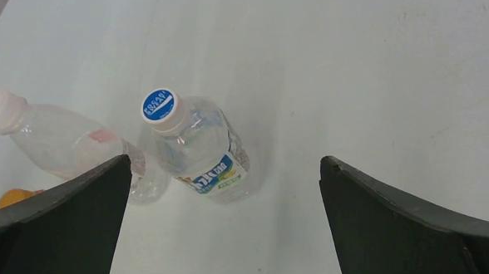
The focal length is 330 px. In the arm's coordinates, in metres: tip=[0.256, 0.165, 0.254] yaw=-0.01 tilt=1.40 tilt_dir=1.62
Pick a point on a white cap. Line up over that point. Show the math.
White cap: pixel (2, 110)
Where the gripper would land: (301, 241)
Error right in the picture ≈ -0.179 m
Error up in the picture ≈ 0.068 m
Picture right, in the arm's axes = (cos(yaw), sin(yaw)) = (cos(-0.01), sin(-0.01)) = (1.000, -0.010)
Picture up, in the arm's axes = (-sin(yaw), cos(yaw)) = (0.010, 1.000)
Move = error right × picture right + error up × picture up = -0.179 × (1.000, -0.010) + 0.068 × (0.010, 1.000) = (-0.178, 0.070) m
Target = tip + move = (0.256, 0.165) + (-0.178, 0.070) = (0.078, 0.235) m
Distance to move = √((-0.178)² + 0.070²) = 0.191 m
Lined up already (within 0.02 m)? 0.191 ≥ 0.02, so no
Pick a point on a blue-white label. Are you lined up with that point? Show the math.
Blue-white label: pixel (159, 103)
Where the gripper would land: (301, 241)
Error right in the picture ≈ -0.061 m
Error up in the picture ≈ 0.065 m
Picture right, in the arm's axes = (cos(yaw), sin(yaw)) = (cos(-0.01), sin(-0.01)) = (1.000, -0.010)
Picture up, in the arm's axes = (-sin(yaw), cos(yaw)) = (0.010, 1.000)
Move = error right × picture right + error up × picture up = -0.061 × (1.000, -0.010) + 0.065 × (0.010, 1.000) = (-0.060, 0.066) m
Target = tip + move = (0.256, 0.165) + (-0.060, 0.066) = (0.196, 0.231) m
Distance to move = √((-0.060)² + 0.066²) = 0.089 m
Lined up (within 0.02 m)? 0.089 ≥ 0.02, so no
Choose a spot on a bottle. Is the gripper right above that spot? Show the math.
Bottle: pixel (65, 142)
Where the gripper would land: (301, 241)
Error right in the picture ≈ -0.174 m
Error up in the picture ≈ 0.067 m
Picture right, in the arm's axes = (cos(yaw), sin(yaw)) = (cos(-0.01), sin(-0.01)) = (1.000, -0.010)
Picture up, in the arm's axes = (-sin(yaw), cos(yaw)) = (0.010, 1.000)
Move = error right × picture right + error up × picture up = -0.174 × (1.000, -0.010) + 0.067 × (0.010, 1.000) = (-0.173, 0.069) m
Target = tip + move = (0.256, 0.165) + (-0.173, 0.069) = (0.083, 0.234) m
Distance to move = √((-0.173)² + 0.069²) = 0.186 m
Lined up (within 0.02 m)? 0.186 ≥ 0.02, so no
